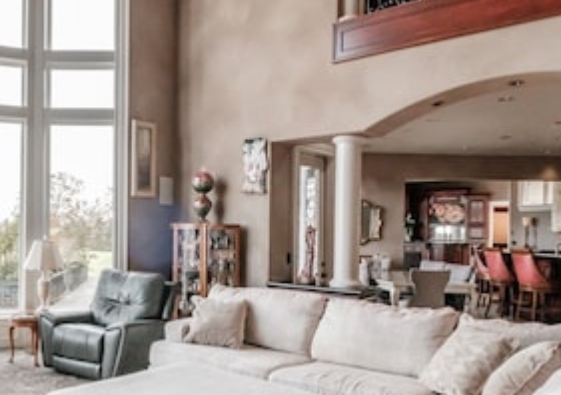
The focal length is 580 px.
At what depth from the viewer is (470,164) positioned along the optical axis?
11.1 m

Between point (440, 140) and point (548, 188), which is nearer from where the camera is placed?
point (440, 140)

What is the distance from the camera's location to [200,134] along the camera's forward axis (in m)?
6.45

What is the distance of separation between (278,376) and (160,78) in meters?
4.07

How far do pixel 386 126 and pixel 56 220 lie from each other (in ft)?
11.6

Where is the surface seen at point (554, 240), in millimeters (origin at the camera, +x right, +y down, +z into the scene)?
(5742, 947, 14135)

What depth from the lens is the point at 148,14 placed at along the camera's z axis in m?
6.38

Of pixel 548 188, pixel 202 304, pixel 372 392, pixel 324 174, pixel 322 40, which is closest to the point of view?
pixel 372 392

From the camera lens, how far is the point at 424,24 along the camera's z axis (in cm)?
499

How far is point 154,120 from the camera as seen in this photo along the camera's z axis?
639 centimetres

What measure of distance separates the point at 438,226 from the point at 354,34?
10654 millimetres

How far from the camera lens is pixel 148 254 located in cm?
631

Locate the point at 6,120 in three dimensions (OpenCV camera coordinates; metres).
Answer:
(-2.97, -0.84, 5.80)

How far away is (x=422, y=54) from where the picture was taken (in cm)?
502

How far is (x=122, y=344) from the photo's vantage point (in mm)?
4503

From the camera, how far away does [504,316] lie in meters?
9.88

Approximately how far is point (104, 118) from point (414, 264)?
332 inches

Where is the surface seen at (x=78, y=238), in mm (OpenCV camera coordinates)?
(-2267, 458, 6122)

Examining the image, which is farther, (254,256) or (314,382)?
(254,256)

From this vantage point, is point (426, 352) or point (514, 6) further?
point (514, 6)

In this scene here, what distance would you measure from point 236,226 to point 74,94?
233 cm

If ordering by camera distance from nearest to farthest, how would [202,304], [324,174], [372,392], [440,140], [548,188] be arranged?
[372,392]
[202,304]
[324,174]
[440,140]
[548,188]

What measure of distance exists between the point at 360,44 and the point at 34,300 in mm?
4119
